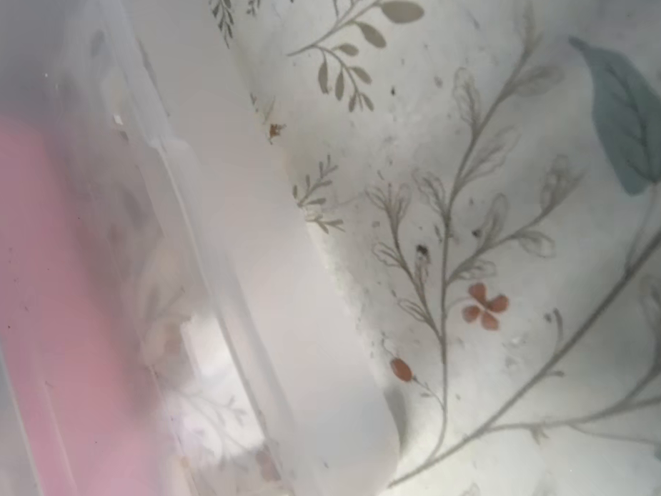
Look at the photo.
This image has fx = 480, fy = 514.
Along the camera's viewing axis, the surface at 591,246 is 11.2 cm out.
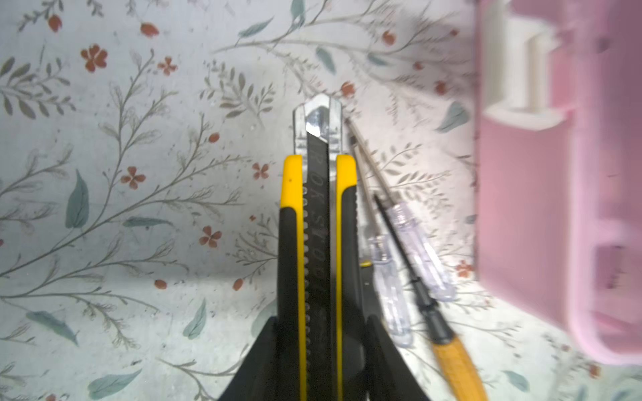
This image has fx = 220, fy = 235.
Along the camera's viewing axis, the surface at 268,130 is 16.4 cm out.
